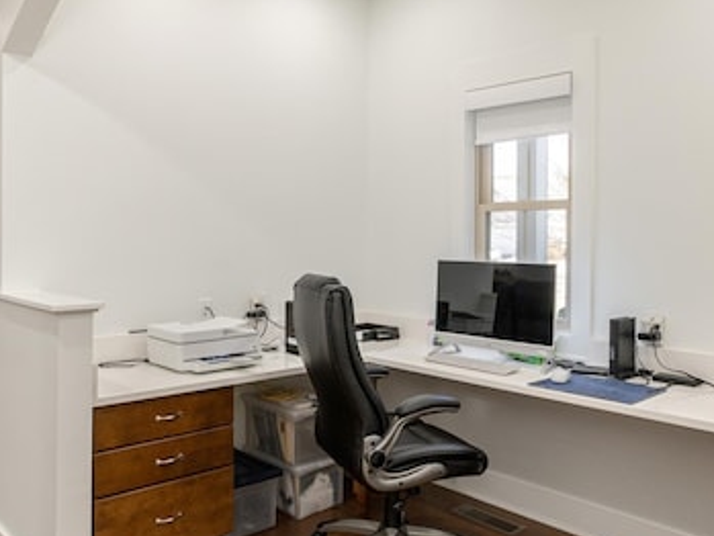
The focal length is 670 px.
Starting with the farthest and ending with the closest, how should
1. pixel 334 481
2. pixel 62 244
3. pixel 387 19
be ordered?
pixel 387 19
pixel 334 481
pixel 62 244

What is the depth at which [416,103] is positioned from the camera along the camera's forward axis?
3803mm

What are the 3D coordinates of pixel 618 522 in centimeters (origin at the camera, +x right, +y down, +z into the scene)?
(110, 108, 303)

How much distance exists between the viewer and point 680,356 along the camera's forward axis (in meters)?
2.86

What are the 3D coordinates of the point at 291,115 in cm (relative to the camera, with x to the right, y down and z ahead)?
(-37, -85, 371)

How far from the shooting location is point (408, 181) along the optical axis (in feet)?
12.7

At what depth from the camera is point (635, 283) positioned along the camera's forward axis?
118 inches

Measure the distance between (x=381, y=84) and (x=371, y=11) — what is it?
1.54ft

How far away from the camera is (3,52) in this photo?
8.45 feet

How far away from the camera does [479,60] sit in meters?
3.49

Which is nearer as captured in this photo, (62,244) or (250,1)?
(62,244)

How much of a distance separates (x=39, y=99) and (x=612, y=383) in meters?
2.59

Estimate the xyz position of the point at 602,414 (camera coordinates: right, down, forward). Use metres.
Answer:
(1.06, 0.63, 3.08)

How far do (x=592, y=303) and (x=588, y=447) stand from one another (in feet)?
2.09

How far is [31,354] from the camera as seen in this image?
91.9 inches

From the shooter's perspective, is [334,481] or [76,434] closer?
[76,434]

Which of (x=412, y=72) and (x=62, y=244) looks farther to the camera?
(x=412, y=72)

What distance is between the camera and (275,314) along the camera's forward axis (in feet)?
12.0

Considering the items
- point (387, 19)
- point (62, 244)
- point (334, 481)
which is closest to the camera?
point (62, 244)

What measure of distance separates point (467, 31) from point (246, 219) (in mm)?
1519

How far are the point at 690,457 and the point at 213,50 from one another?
281cm

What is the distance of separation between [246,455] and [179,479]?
28.7 inches

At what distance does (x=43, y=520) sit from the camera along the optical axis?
2274 mm
